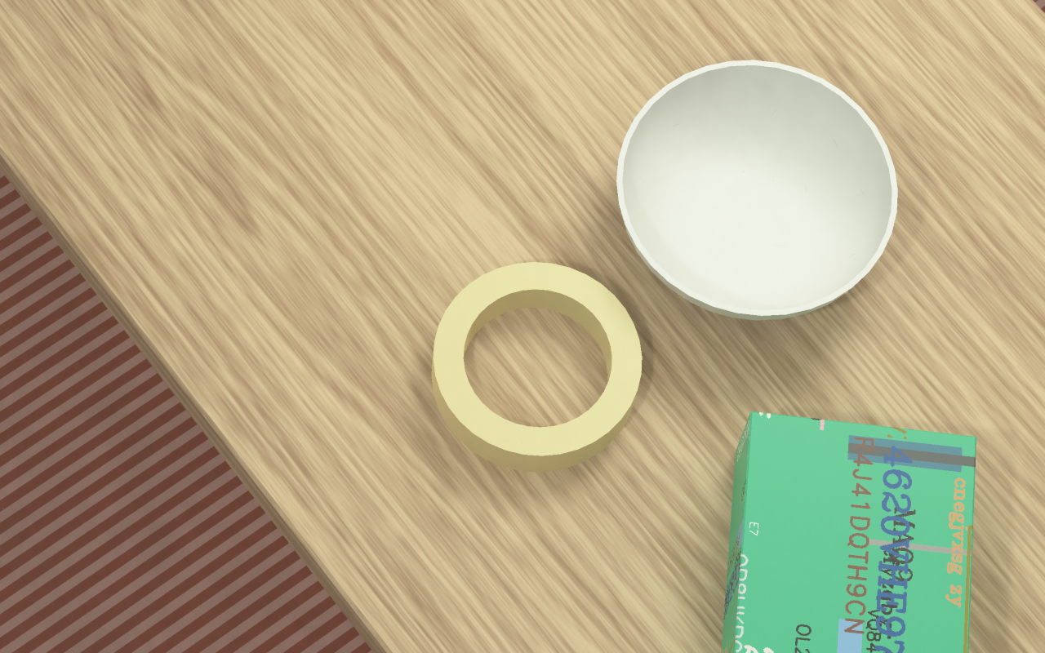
> Tell me how far it is between the point at column 350, row 650 and the bowl at column 756, row 189.
1: 1.25 m
2: 0.33 m
3: 0.65 m
4: 2.40 m
3
> Camera-to-bowl at column 756, row 189 range?
1: 6.87 m
2: 1.58 m
3: 4.21 m
4: 2.58 m
2
> The point at column 748, row 192 — depth?
1: 0.35 m
2: 0.16 m
3: 1.58 m
4: 0.74 m
3
